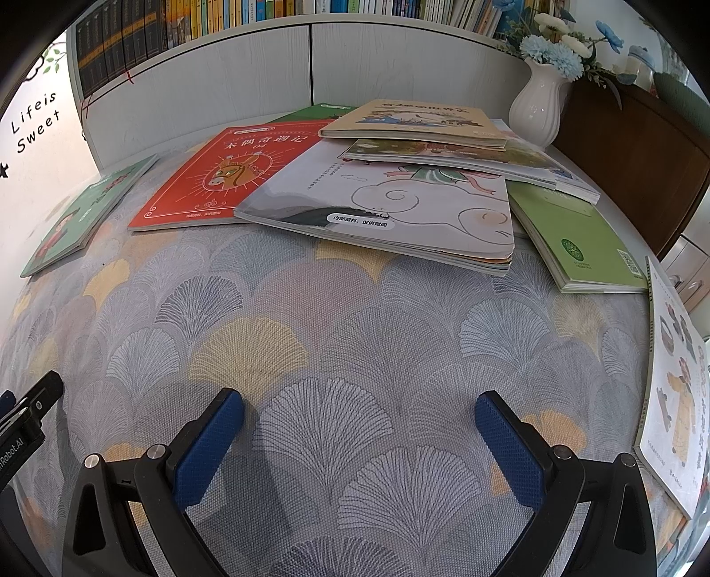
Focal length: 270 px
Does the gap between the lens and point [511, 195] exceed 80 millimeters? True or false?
True.

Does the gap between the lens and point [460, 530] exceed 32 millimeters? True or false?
True.

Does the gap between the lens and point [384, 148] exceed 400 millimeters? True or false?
False.

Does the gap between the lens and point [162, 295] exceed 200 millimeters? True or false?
False.

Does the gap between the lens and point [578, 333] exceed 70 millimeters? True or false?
True.

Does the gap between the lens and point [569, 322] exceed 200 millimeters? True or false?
False.

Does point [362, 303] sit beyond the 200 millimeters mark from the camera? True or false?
False.

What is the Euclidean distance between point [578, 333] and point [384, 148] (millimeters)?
Roughly 178 millimeters.

